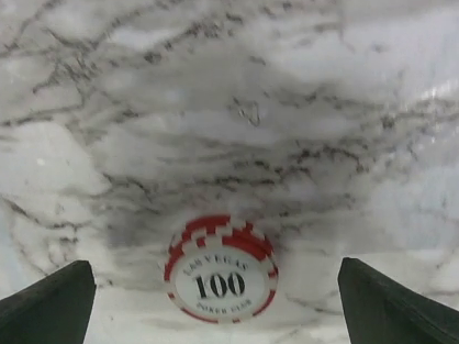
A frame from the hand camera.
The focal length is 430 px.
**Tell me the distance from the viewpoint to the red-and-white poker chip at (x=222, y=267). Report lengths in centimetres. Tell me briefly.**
The camera is separated from the red-and-white poker chip at (x=222, y=267) by 15.0 centimetres.

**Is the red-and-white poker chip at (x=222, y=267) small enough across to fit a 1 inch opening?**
No

